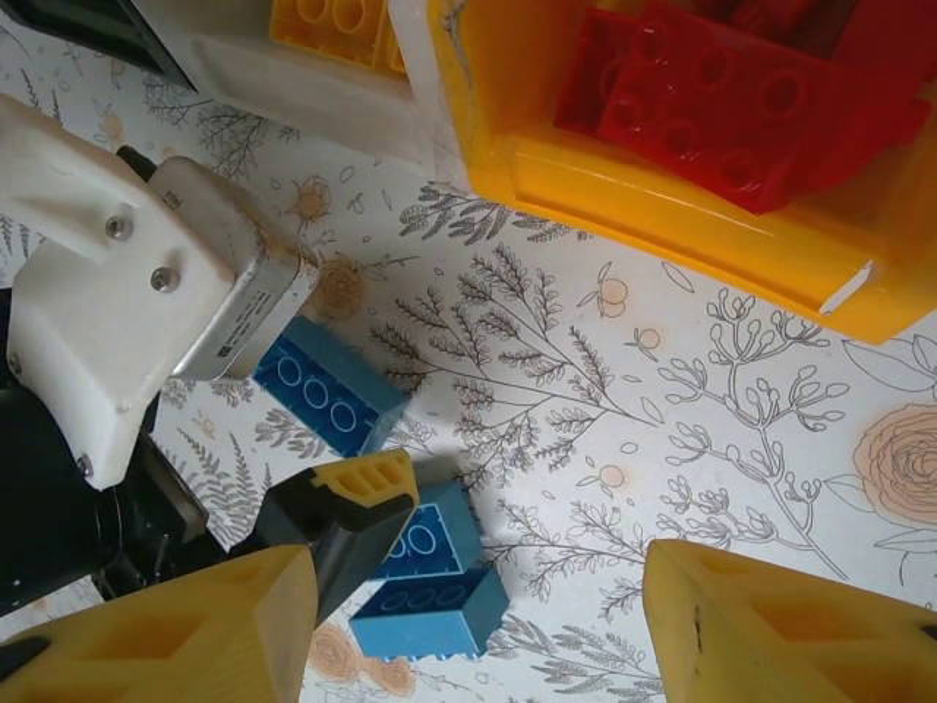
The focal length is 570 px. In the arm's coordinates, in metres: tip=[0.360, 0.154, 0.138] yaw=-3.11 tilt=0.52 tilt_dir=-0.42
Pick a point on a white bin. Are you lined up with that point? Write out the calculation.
White bin: at (292, 73)
Spot straight below the gripper: (636, 381)
Offset right in the picture ≈ -0.104 m
Offset up in the picture ≈ 0.103 m
Picture right, in the arm's axes = (cos(yaw), sin(yaw)) = (cos(-3.11), sin(-3.11)) = (-1.000, -0.032)
Picture up, in the arm's axes = (-sin(yaw), cos(yaw)) = (0.032, -1.000)
Move = offset right * picture right + offset up * picture up = -0.104 * (-1.000, -0.032) + 0.103 * (0.032, -1.000) = (0.107, -0.100) m
Target = tip + move = (0.360, 0.154) + (0.107, -0.100) = (0.467, 0.054) m
Distance to move = sqrt(0.107^2 + (-0.100)^2) = 0.146 m
Lined up (within 0.02 m)? 0.146 >= 0.02, so no
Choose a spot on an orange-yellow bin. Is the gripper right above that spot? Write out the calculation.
Orange-yellow bin: at (586, 163)
Spot straight below the gripper: (636, 381)
Offset right in the picture ≈ -0.007 m
Offset up in the picture ≈ 0.070 m
Picture right, in the arm's axes = (cos(yaw), sin(yaw)) = (cos(-3.11), sin(-3.11)) = (-1.000, -0.032)
Picture up, in the arm's axes = (-sin(yaw), cos(yaw)) = (0.032, -1.000)
Move = offset right * picture right + offset up * picture up = -0.007 * (-1.000, -0.032) + 0.070 * (0.032, -1.000) = (0.009, -0.070) m
Target = tip + move = (0.360, 0.154) + (0.009, -0.070) = (0.369, 0.084) m
Distance to move = sqrt(0.009^2 + (-0.070)^2) = 0.071 m
Lined up (within 0.02 m)? 0.071 >= 0.02, so no
